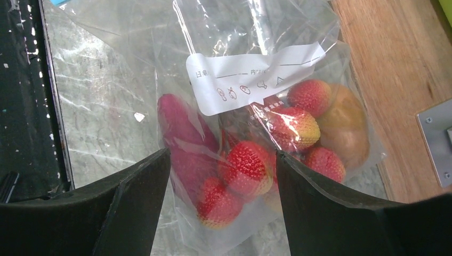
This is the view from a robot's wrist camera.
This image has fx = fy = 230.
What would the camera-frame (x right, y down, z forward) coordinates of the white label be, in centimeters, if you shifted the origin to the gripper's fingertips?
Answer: (0.9, -5.3, 1.9)
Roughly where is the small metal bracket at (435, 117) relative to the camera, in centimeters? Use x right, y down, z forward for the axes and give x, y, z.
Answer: (25.7, -1.2, 28.6)
